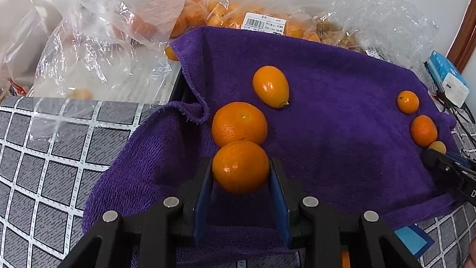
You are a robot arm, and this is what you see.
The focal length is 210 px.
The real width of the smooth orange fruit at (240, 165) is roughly 0.030m.
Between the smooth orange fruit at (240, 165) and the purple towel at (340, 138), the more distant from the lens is the purple towel.
